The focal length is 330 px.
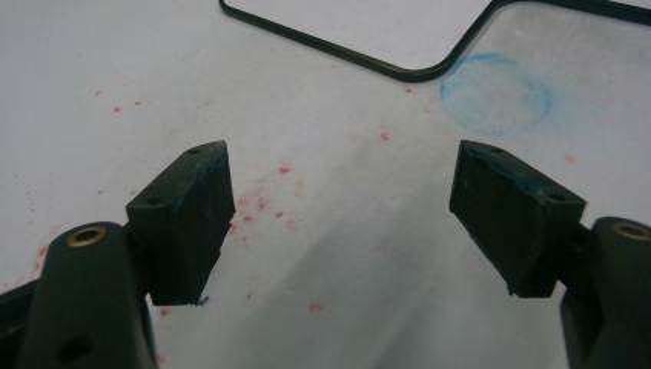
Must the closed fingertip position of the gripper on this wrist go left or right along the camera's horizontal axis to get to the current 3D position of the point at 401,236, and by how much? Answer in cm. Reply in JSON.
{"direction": "right", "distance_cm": 2.3}

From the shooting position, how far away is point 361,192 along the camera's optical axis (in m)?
0.134

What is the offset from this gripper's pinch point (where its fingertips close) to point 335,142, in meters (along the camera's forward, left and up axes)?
(0.041, 0.000, 0.014)

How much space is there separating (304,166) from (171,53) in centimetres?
12.6

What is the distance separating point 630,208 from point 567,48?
81 millimetres

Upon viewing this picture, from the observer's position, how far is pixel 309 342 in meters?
0.110

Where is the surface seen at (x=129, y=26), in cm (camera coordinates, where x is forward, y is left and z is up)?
(22.6, 13.4, 10.8)

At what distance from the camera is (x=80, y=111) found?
0.189 metres

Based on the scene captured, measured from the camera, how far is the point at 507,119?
14.0cm

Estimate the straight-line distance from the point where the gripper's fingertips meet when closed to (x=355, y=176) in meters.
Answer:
0.031

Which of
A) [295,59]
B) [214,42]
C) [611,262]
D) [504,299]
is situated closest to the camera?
[611,262]

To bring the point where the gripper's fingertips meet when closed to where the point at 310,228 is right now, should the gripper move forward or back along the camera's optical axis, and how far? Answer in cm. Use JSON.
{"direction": "forward", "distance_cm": 2.2}

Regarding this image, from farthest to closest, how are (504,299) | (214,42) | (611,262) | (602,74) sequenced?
(214,42) > (602,74) > (504,299) > (611,262)

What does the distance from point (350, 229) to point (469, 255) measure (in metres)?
0.043

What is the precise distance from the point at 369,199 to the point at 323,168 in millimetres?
25

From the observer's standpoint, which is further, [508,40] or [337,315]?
[508,40]

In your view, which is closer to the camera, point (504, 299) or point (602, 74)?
point (504, 299)

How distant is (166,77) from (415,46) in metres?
0.139

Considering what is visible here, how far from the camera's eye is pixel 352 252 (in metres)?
0.122

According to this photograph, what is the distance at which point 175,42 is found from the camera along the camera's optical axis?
0.207m

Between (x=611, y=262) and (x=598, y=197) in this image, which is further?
(x=598, y=197)

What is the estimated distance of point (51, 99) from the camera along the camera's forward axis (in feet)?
0.653

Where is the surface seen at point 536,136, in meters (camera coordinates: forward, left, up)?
(0.134, -0.085, 0.020)

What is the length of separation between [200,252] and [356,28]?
147 mm

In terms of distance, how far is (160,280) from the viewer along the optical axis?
7.9 cm

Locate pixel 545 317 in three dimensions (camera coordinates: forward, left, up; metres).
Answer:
(0.102, -0.068, -0.041)

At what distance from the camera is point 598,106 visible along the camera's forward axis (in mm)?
136
